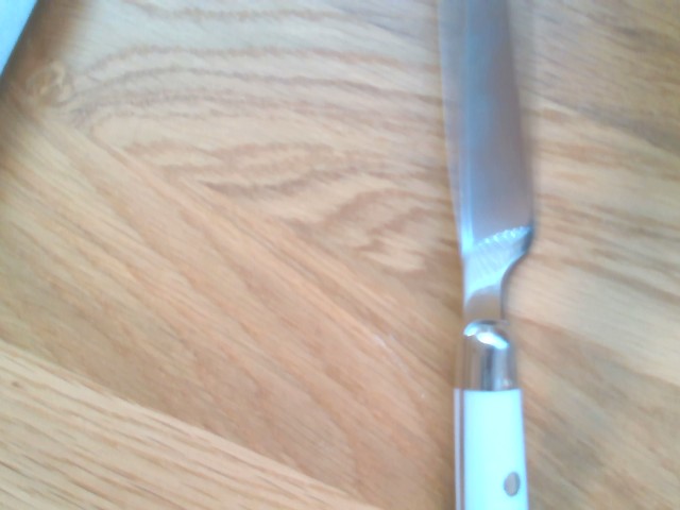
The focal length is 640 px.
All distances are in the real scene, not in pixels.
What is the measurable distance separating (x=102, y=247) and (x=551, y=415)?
11.2cm

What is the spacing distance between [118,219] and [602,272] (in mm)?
114

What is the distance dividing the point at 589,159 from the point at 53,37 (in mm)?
130

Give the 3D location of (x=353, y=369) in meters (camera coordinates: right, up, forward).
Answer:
(0.003, -0.028, 0.151)

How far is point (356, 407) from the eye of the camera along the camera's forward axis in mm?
151

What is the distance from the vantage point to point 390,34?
154 millimetres

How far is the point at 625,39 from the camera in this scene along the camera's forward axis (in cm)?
15.3

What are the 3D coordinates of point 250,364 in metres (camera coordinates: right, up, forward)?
(-0.021, -0.027, 0.151)

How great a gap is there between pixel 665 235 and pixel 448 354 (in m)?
0.058

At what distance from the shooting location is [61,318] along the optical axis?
0.498 ft

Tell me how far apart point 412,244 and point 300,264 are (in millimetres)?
27

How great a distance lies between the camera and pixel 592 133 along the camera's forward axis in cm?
15.3

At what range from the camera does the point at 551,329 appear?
5.94 inches

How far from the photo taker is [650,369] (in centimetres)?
15.0

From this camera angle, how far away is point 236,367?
151 millimetres

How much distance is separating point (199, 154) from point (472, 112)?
65mm

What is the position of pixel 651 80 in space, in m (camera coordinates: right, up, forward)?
(0.073, 0.040, 0.153)

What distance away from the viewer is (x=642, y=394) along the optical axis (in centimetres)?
15.0
